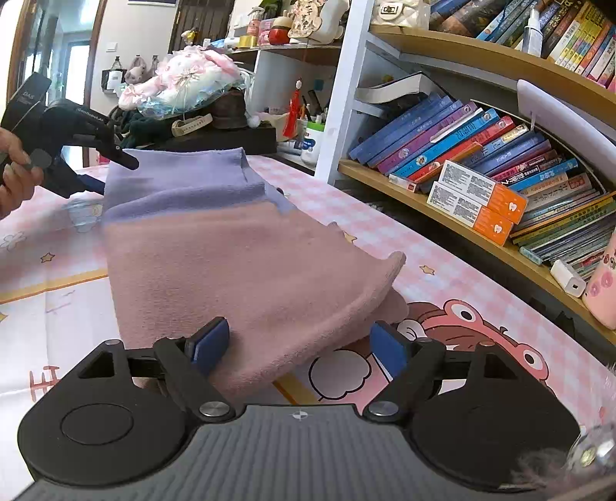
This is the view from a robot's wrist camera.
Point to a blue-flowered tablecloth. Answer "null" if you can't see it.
null
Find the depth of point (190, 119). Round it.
60 centimetres
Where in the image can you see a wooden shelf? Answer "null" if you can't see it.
(442, 215)
